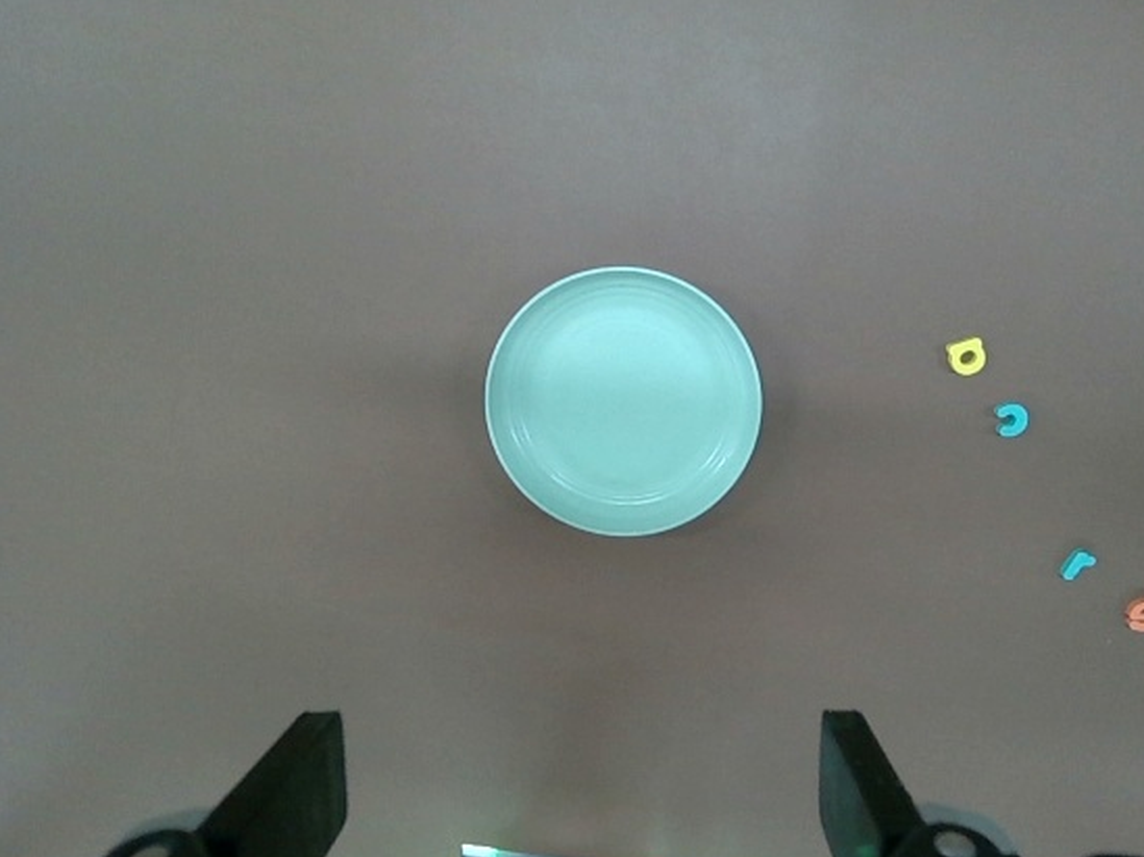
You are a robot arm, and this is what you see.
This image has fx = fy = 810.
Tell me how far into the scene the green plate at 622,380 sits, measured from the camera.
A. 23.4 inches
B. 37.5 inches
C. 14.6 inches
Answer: A
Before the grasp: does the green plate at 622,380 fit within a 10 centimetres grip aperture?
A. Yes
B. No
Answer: B
